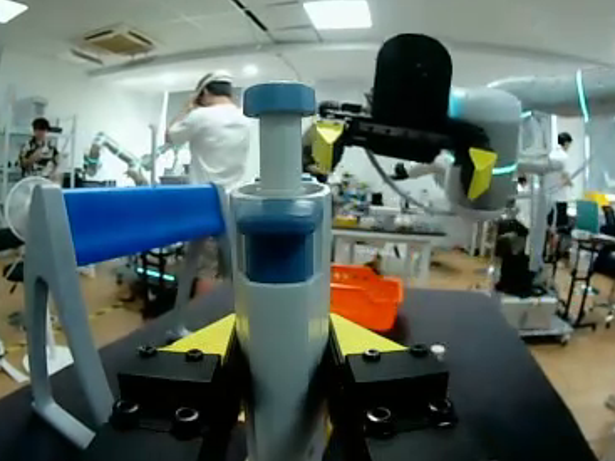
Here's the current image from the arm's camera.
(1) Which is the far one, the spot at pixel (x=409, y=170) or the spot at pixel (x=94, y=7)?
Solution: spot at pixel (x=94, y=7)
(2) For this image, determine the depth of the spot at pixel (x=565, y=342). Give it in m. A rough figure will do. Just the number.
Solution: 1.9
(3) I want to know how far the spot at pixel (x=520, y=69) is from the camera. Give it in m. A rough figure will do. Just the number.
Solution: 3.7
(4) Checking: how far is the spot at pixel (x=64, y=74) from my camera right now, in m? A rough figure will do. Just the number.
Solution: 3.9
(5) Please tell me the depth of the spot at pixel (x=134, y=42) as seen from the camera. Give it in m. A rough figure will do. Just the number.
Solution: 3.5
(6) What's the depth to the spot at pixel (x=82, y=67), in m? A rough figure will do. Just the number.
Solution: 4.2
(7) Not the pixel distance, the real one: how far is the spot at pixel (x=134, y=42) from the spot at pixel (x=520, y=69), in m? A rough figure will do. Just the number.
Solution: 4.9
